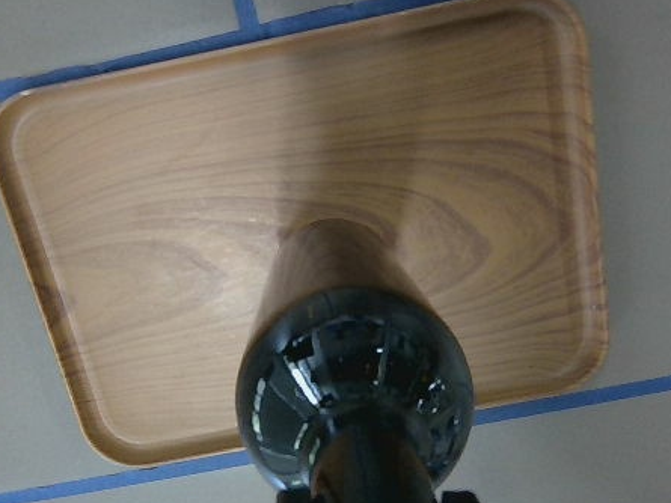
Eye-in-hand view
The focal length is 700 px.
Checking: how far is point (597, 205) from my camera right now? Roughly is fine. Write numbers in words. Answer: Thirty-eight centimetres.
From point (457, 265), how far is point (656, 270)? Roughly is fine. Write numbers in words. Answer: Eleven centimetres.
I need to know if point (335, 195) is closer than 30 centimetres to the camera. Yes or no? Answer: No.
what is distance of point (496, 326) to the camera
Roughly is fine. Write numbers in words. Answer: Forty centimetres.
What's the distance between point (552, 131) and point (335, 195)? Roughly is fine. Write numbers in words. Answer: Twelve centimetres.
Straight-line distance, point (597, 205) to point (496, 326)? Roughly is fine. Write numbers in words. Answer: Nine centimetres.
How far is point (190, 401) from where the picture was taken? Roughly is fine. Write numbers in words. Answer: Forty-one centimetres.
